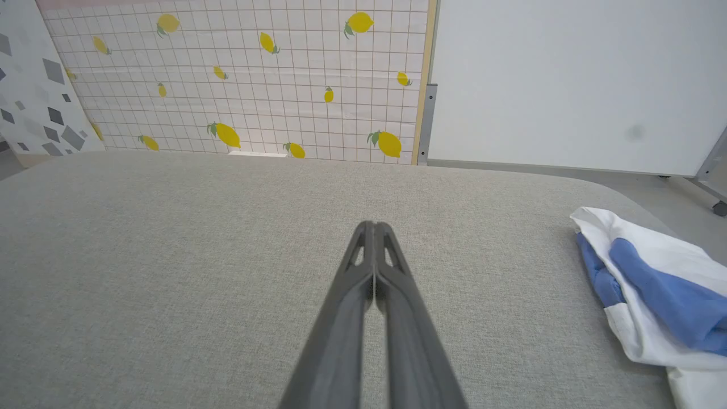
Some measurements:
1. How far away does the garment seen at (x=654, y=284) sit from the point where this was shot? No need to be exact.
In camera coordinates, the garment seen at (x=654, y=284) has a depth of 210 mm.
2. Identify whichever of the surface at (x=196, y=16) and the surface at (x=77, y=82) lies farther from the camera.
When the surface at (x=196, y=16) and the surface at (x=77, y=82) are compared by camera distance, the farther is the surface at (x=77, y=82).
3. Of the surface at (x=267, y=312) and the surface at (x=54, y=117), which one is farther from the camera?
Between the surface at (x=54, y=117) and the surface at (x=267, y=312), the greater distance from the camera belongs to the surface at (x=54, y=117).
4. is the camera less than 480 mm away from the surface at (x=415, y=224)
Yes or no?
Yes
